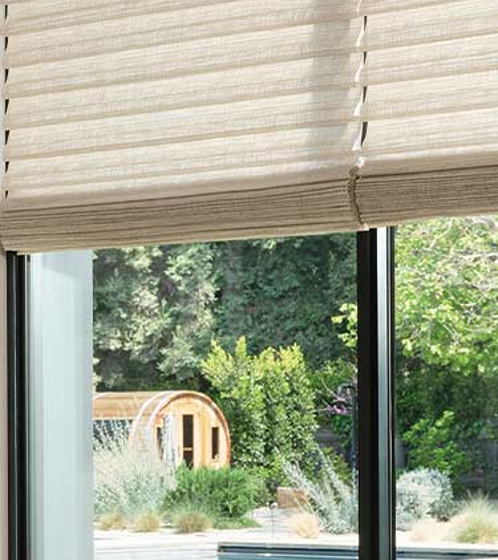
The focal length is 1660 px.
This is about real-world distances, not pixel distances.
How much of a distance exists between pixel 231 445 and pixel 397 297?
2.06 feet

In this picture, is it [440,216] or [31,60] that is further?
[31,60]

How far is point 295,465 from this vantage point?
167 inches

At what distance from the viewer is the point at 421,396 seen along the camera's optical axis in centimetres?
404

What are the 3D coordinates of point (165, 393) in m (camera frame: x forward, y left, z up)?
(4.49, 0.23, -0.31)

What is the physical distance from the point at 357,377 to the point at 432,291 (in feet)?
0.94

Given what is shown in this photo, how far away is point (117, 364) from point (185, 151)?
0.64 metres

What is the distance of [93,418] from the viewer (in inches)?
181

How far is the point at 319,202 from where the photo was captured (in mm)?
4076

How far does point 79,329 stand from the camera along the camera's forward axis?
464 cm

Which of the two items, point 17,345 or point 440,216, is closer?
point 440,216

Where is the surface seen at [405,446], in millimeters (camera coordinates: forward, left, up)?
(4063, -384, -409)

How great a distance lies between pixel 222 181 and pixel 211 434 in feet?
2.24

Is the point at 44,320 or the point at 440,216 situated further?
the point at 44,320

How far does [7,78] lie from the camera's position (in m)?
4.69

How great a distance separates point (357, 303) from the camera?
13.5 feet

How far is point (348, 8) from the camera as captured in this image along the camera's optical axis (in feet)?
13.5

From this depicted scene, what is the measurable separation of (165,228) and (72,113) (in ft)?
1.53

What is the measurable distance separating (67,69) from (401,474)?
1.47 m

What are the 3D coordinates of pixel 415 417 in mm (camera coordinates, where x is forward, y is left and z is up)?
(4050, -405, -336)

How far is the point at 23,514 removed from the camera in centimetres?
460
